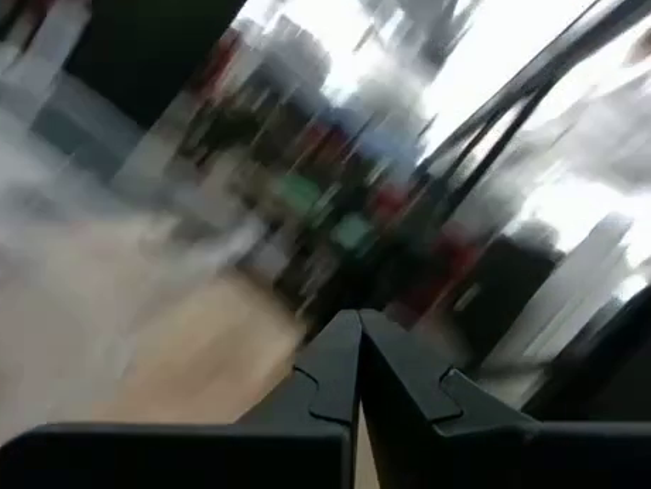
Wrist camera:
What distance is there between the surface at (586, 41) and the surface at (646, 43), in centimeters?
Just about 129.2cm.
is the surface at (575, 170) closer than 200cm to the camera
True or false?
False.
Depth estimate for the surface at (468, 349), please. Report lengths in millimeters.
It's 4480mm away.
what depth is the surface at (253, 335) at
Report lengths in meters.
Estimated at 0.623m.
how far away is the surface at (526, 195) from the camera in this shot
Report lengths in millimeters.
4336mm, roughly.
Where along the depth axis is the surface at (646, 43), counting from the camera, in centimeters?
325.1cm.
